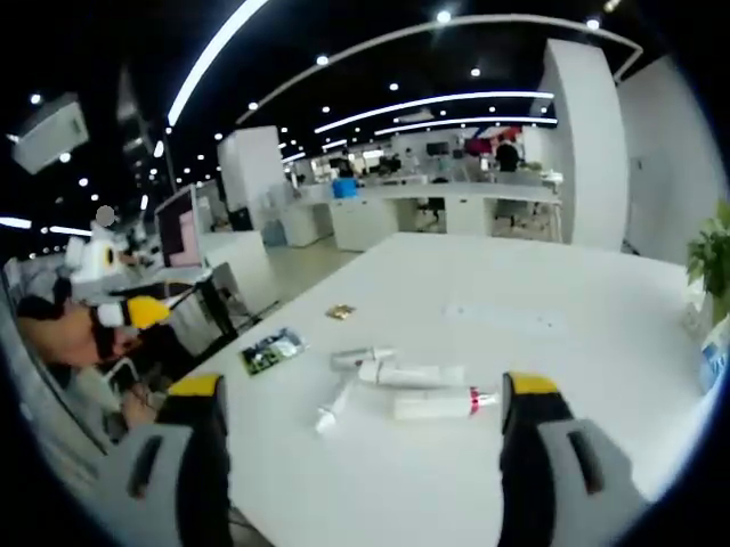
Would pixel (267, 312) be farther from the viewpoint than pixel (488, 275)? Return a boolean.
True
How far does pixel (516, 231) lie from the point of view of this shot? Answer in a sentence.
It's roughly 2.74 m from the lens.
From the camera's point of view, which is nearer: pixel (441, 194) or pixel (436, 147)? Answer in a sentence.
Pixel (441, 194) is closer to the camera.
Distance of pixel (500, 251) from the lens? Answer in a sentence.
The depth is 0.80 m.
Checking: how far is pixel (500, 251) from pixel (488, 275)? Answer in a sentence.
My estimate is 0.21 m.
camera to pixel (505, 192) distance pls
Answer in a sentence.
I'd estimate 2.13 m.
